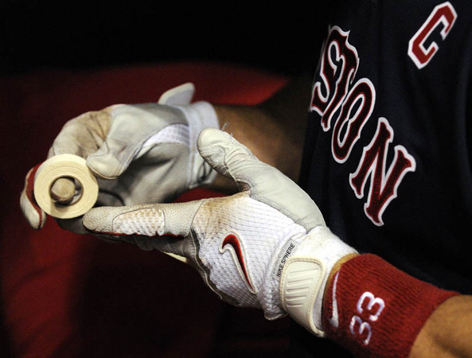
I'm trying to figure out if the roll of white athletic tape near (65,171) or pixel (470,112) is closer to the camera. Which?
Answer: Pixel (470,112).
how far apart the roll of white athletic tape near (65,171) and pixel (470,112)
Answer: 35.3 centimetres.
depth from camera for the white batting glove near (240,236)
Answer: 61.7 centimetres.
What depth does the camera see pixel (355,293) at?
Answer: 54.8 centimetres.
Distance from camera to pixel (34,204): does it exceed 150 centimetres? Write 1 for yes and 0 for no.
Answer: 0
